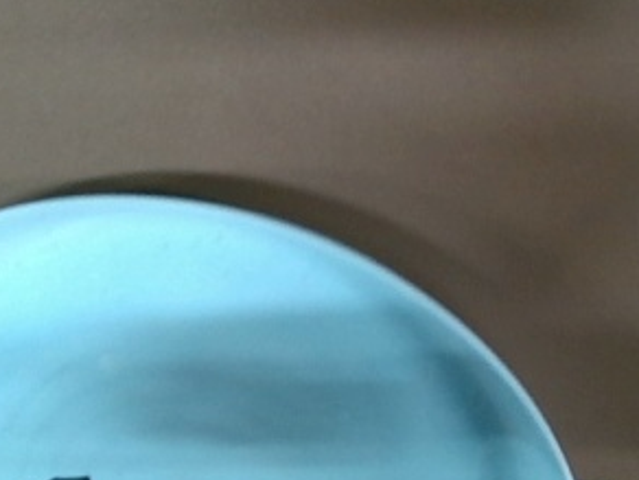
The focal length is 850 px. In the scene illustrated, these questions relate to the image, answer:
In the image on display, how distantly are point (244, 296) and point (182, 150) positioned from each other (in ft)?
0.111

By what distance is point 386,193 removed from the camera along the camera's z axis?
0.174m

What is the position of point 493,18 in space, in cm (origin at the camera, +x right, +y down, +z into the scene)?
(3.3, -4.2, 15.8)

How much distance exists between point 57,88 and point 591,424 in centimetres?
13.6

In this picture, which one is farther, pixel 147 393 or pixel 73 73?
pixel 147 393

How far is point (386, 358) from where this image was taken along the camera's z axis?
0.186m

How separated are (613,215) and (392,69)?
0.054 m

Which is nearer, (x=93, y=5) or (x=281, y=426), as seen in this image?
(x=93, y=5)

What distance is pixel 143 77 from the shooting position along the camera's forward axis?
17.2 cm

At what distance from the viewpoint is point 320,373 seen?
0.190m

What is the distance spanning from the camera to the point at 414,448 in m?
0.194

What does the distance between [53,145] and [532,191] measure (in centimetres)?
9.9

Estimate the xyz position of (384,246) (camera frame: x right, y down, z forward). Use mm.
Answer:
(14, 1, 179)

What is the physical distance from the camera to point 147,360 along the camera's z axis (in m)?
0.195

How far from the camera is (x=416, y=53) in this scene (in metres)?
0.162

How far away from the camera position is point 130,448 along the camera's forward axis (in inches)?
8.08

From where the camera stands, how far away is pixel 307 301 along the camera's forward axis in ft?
0.600

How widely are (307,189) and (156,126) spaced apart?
0.033m

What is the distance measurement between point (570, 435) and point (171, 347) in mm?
92

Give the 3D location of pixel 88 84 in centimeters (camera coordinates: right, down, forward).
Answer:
(-4.6, -3.1, 17.4)

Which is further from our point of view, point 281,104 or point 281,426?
point 281,426
